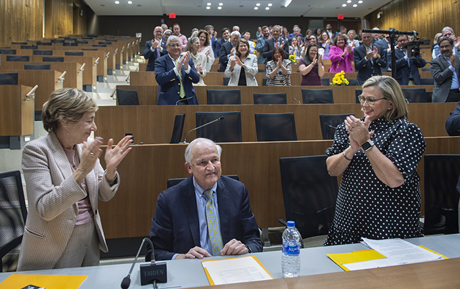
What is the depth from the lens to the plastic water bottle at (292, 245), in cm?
101.3
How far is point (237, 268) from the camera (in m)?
1.055
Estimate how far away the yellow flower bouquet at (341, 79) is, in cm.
433.6
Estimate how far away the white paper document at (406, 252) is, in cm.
117.7
